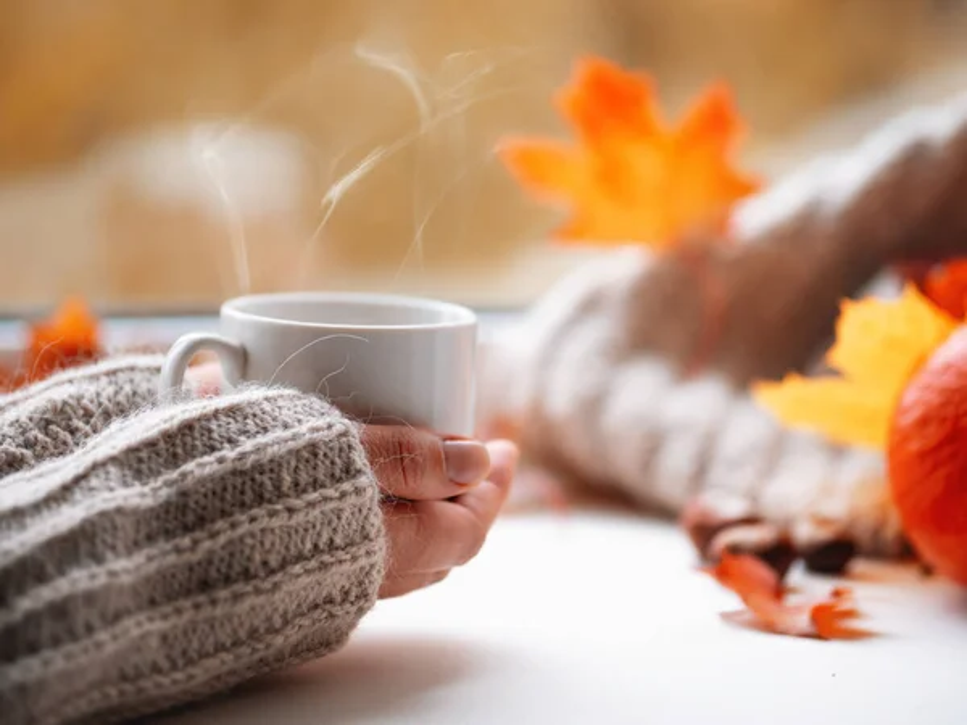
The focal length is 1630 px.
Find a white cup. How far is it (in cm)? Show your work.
Position in the image: (350, 353)
Edge pixels: (182, 337), (473, 369)
Size in pixels = sqrt((473 - 182)**2 + (369 - 337)**2) = 293 px
Actual size ~ 9.3 cm
Depth = focal length * actual size / size in pixels = 1630 * 9.3 / 293 = 51.7 cm
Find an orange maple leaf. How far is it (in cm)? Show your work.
Position in the image: (635, 160)
Edge pixels: (503, 144), (758, 182)
Size in pixels = sqrt((758 - 503)**2 + (182 - 144)**2) = 258 px
Actual size ~ 11.7 cm
Depth = focal length * actual size / size in pixels = 1630 * 11.7 / 258 = 73.9 cm
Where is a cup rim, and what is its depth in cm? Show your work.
Position in the image: (369, 298)
Edge pixels: (224, 305), (476, 318)
Size in pixels = sqrt((476 - 224)**2 + (318 - 305)**2) = 252 px
Actual size ~ 8.4 cm
Depth = focal length * actual size / size in pixels = 1630 * 8.4 / 252 = 54.3 cm
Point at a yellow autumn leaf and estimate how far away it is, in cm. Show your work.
Position in the image: (863, 371)
Edge pixels: (795, 427), (933, 306)
Size in pixels = sqrt((933 - 795)**2 + (427 - 306)**2) = 184 px
Actual size ~ 7.1 cm
Depth = focal length * actual size / size in pixels = 1630 * 7.1 / 184 = 62.9 cm
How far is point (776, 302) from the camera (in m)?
0.748
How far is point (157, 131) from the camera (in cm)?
80.0
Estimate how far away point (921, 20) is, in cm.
90.6
